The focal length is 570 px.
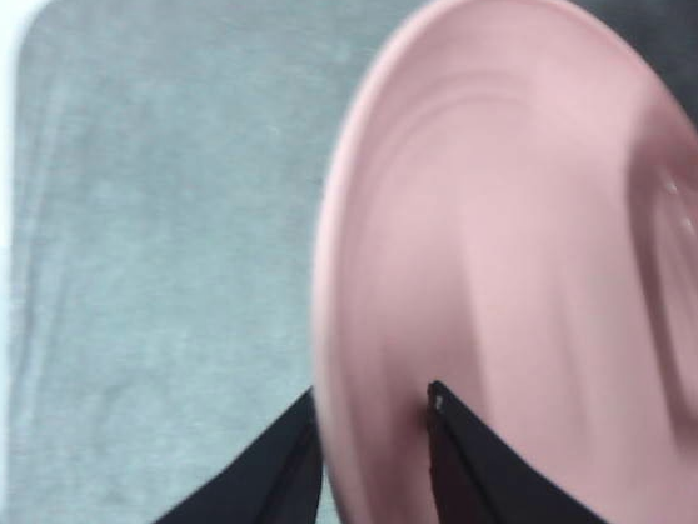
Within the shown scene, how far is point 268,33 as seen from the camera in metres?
0.402

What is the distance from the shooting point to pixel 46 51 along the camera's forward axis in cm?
58.4

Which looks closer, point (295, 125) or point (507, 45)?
point (507, 45)

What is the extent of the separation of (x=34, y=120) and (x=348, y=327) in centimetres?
58.3

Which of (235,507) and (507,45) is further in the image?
(507,45)

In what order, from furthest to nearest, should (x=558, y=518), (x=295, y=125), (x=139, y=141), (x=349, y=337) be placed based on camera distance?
(x=139, y=141) → (x=295, y=125) → (x=349, y=337) → (x=558, y=518)

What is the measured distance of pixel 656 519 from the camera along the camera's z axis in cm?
16.6

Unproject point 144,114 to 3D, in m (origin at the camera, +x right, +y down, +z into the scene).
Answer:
(-0.166, -0.120, 0.472)

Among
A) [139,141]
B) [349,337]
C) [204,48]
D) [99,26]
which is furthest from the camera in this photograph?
[99,26]

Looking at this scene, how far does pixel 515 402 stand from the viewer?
0.473ft

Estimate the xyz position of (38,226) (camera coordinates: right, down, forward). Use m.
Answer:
(-0.286, -0.032, 0.541)

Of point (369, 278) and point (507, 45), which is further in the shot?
point (507, 45)

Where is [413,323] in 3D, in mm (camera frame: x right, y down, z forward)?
(14, 14, 126)

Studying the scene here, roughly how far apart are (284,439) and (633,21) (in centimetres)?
25.9

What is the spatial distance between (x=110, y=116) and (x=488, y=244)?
44.3cm

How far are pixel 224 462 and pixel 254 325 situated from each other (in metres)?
0.088

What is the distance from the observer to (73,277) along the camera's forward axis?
1.624 ft

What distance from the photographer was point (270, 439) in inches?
3.85

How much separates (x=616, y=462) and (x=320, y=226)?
4.89 inches

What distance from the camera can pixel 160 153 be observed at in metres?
0.452

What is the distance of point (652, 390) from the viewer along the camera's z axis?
7.12 inches

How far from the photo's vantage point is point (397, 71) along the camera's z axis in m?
0.119

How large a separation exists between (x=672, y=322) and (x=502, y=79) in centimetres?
11.2
